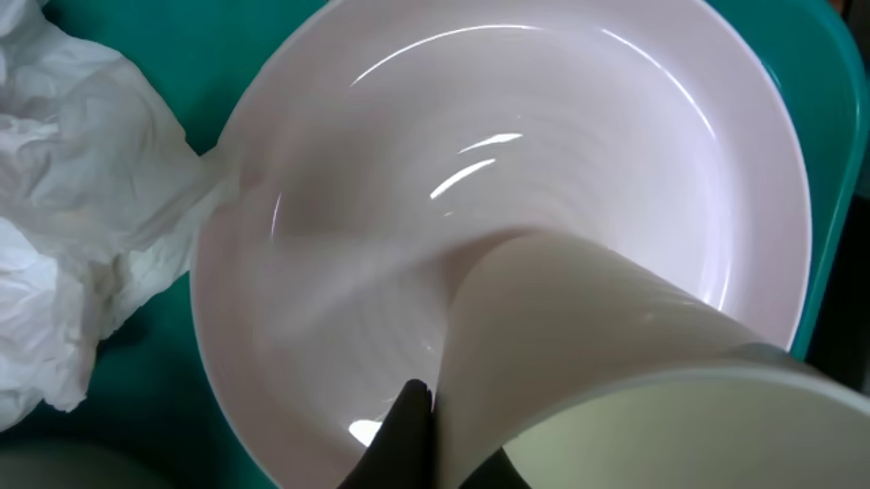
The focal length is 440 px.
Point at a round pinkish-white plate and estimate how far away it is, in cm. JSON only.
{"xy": [451, 124], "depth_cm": 13.4}
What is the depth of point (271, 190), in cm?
12.3
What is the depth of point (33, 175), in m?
0.09
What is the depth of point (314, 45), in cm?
11.3
